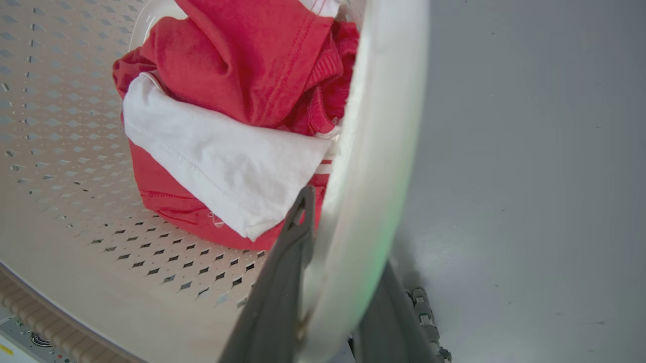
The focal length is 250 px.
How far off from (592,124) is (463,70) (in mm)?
210

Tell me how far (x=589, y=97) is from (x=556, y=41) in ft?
0.320

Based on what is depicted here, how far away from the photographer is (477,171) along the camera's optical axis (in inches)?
15.91

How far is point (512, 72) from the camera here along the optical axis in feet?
1.223

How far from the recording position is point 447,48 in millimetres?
387

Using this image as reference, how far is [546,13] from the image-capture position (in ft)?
1.150

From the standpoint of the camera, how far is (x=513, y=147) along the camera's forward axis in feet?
1.266

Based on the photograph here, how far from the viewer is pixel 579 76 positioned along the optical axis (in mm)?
353

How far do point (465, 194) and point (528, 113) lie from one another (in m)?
0.156

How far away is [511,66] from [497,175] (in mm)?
171

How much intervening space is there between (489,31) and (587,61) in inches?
5.95

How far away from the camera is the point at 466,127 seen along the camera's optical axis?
1.305 feet

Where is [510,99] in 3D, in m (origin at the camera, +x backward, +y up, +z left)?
(-0.378, 0.121, -0.296)

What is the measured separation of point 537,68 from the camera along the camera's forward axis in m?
0.364

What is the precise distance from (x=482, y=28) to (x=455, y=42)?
1.65 inches

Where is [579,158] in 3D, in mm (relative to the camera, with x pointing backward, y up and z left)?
(-365, 29, -400)

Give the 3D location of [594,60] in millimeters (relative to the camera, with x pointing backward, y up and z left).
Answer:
(-345, 175, -410)

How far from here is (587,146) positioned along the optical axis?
0.360 metres
